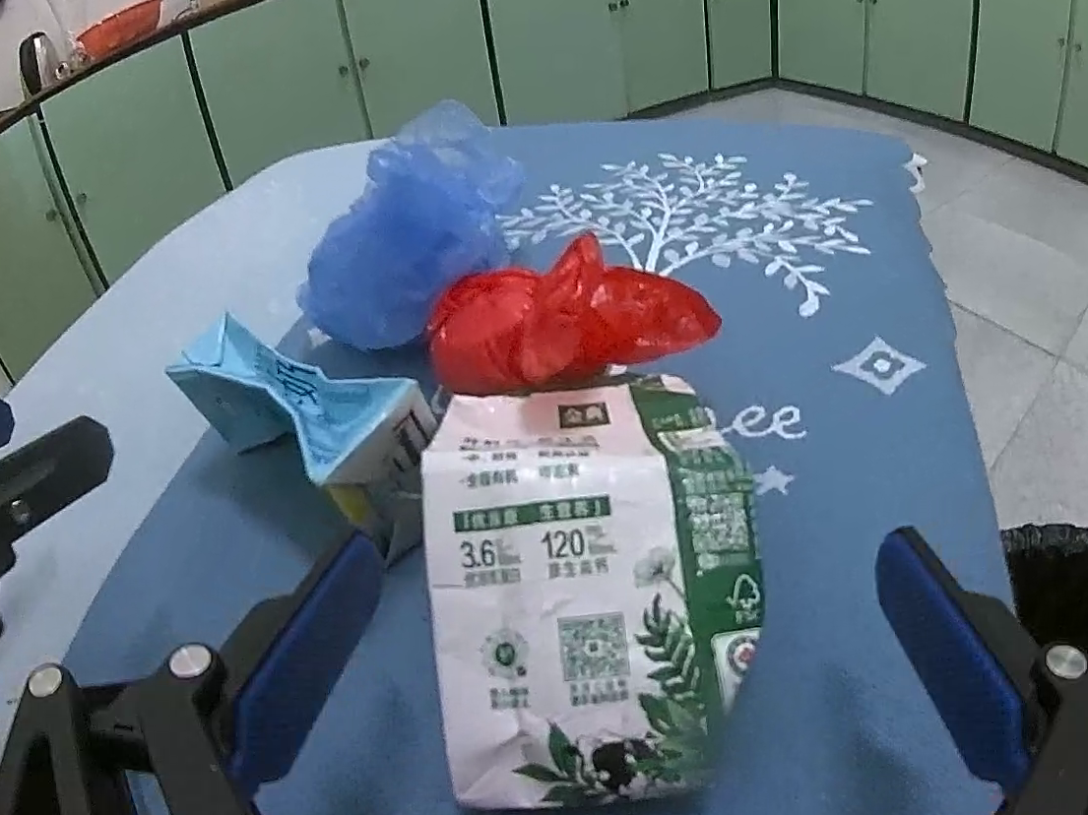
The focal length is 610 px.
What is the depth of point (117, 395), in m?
0.24
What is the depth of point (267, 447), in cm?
20.1
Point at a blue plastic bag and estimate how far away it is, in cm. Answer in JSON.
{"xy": [411, 237], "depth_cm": 19.2}
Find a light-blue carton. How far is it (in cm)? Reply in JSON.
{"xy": [302, 414], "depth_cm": 14.4}
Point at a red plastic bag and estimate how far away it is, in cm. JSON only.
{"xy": [568, 326], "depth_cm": 16.4}
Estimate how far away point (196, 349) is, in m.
0.18
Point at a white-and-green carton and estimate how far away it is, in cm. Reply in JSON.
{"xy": [588, 611], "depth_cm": 11.3}
